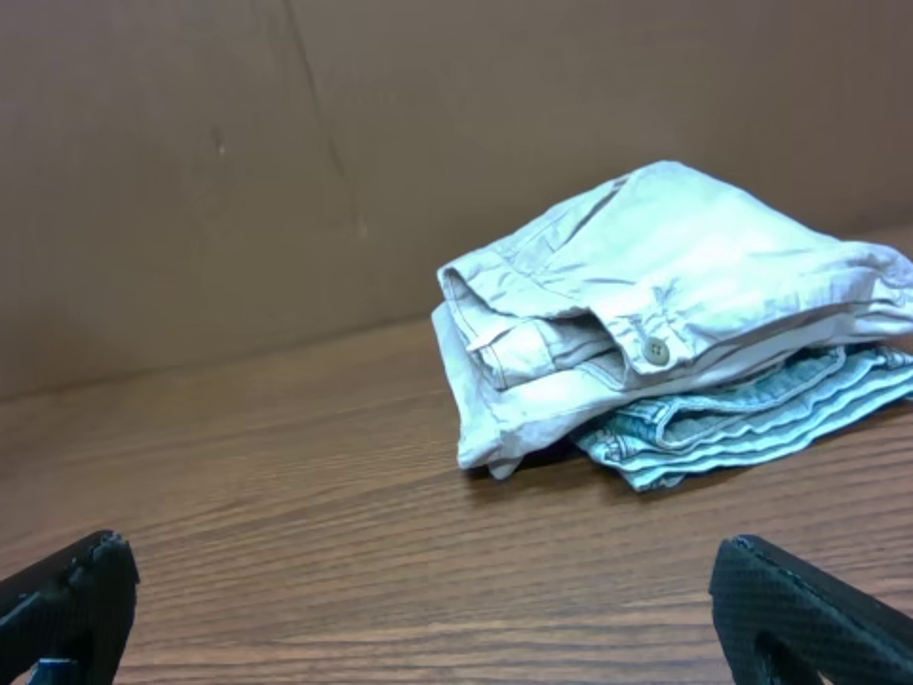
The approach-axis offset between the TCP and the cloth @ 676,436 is 21 cm.
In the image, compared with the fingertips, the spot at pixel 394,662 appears lower.
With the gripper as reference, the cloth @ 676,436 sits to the right.
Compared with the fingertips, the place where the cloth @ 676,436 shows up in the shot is higher.
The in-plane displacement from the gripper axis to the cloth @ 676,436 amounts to 14 cm right and 12 cm down.
